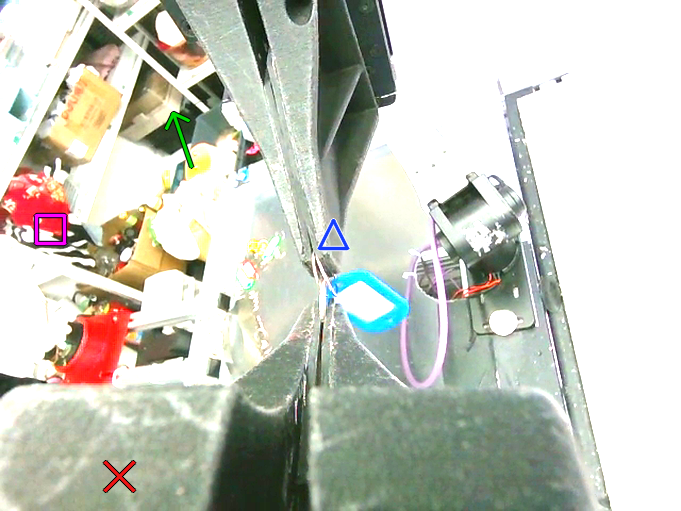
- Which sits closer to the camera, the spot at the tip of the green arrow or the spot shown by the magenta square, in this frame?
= spot shown by the magenta square
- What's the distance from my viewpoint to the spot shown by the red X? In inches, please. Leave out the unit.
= 1.2
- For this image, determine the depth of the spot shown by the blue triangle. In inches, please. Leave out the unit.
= 5.5
